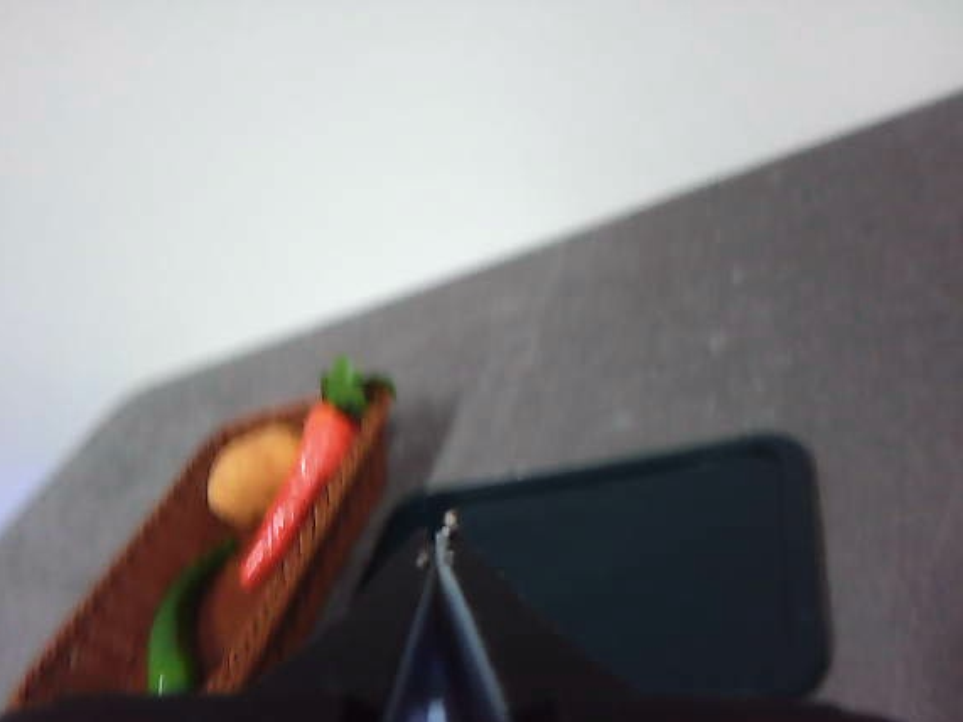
Is the gripper more to the left than the black tray at (660,559) is? (yes/no)
Yes
Checking: how far is the black tray at (660,559) from my camera right now? Tell me briefly.
Looks like 39.1 centimeters.
